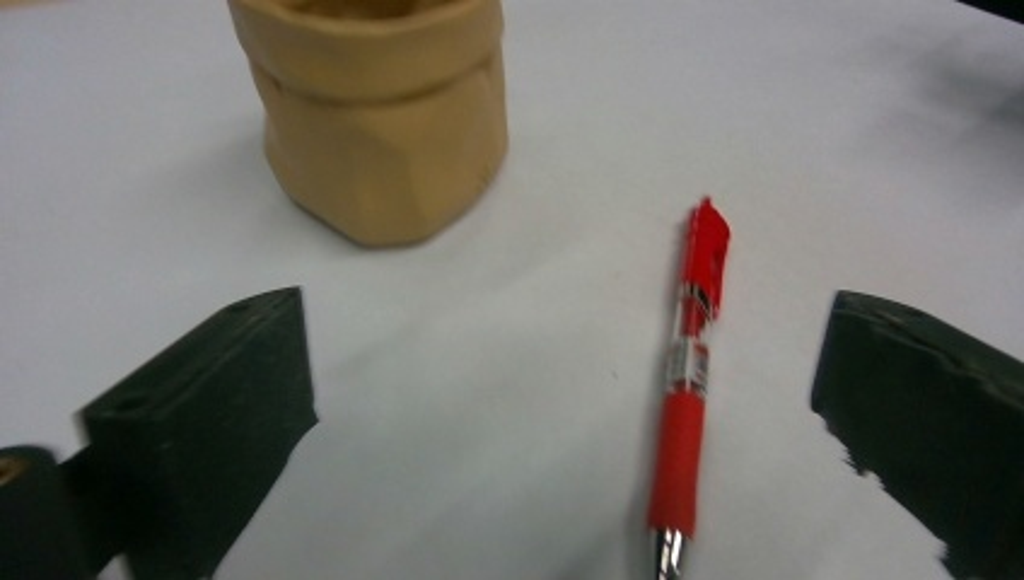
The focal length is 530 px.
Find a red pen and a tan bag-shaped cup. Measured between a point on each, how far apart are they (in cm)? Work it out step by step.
Red pen: at (689, 385), depth ≈ 15.2 cm
Tan bag-shaped cup: at (375, 109), depth ≈ 13.9 cm
Offset across the image ≈ 11.6 cm
Depth offset = 15.2 - 13.9 = 1.3 cm
Straight-line distance = √(offset across the image² + depth offset²) = √(11.6² + 1.3²) = 11.7 cm
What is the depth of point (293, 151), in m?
0.160
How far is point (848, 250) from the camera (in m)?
0.209
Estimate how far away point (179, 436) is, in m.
0.060
